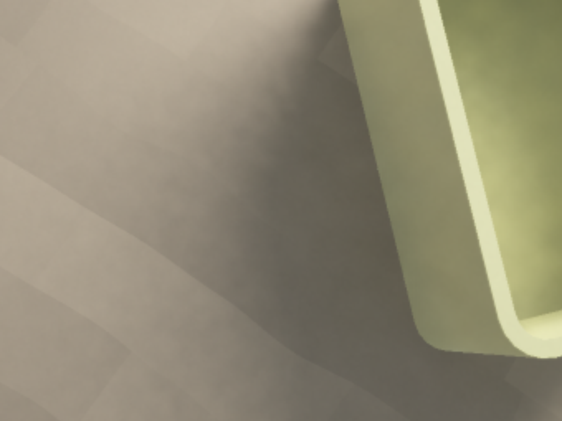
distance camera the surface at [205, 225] 20.4 cm.
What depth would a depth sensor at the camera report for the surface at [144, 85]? 20.9 cm.
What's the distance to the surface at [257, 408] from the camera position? 19.8 cm.
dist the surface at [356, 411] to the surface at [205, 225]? 6.5 cm.
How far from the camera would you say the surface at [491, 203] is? 21.0 cm.
